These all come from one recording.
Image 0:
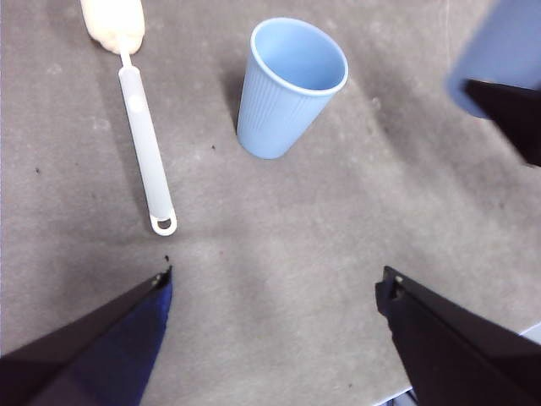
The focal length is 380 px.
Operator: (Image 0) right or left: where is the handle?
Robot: left
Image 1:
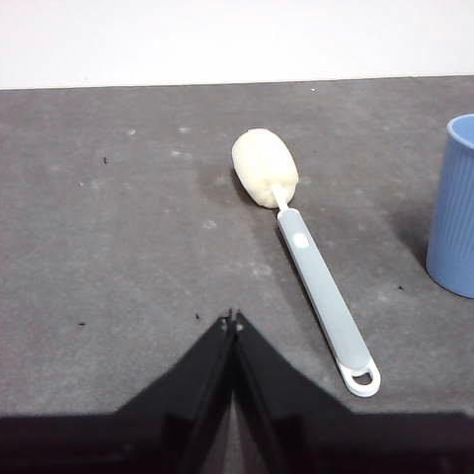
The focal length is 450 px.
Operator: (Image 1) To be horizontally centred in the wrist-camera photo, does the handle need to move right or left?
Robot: left
